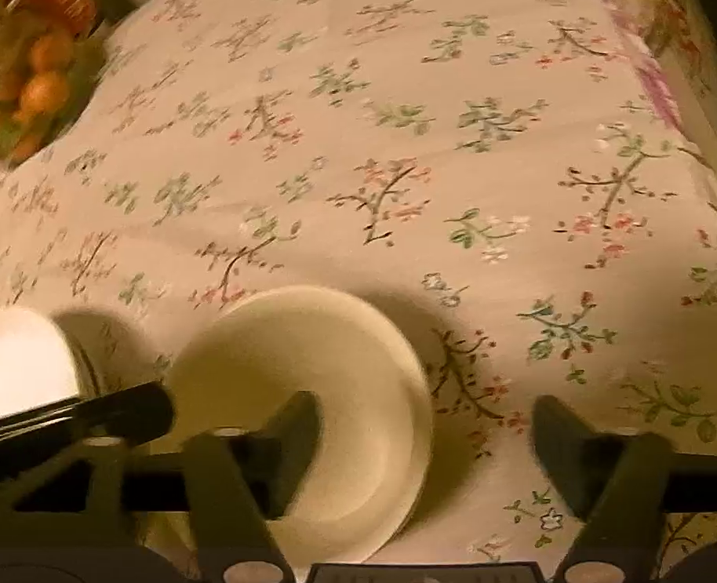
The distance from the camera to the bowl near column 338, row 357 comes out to 8 inches.
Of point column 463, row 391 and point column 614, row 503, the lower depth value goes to point column 614, row 503.
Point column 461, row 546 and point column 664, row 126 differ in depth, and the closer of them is point column 461, row 546.
